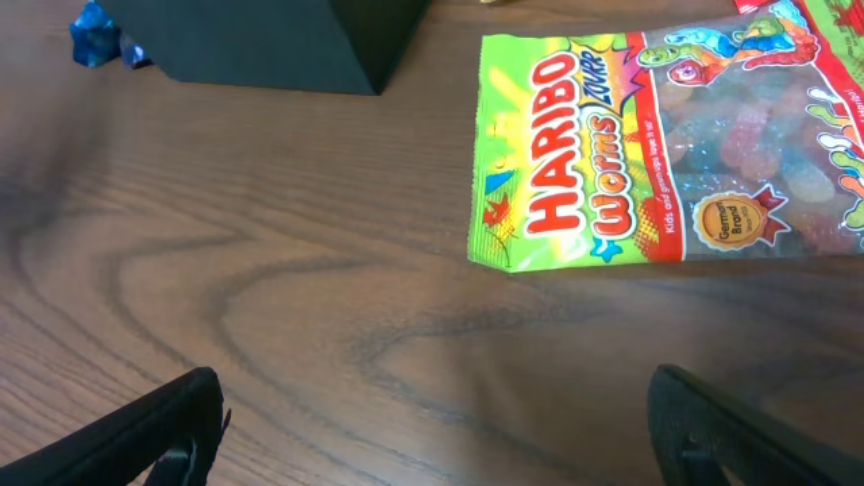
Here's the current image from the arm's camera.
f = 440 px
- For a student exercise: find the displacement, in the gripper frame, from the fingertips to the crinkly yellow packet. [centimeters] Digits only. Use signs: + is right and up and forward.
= (+10.6, +2.7, +11.9)
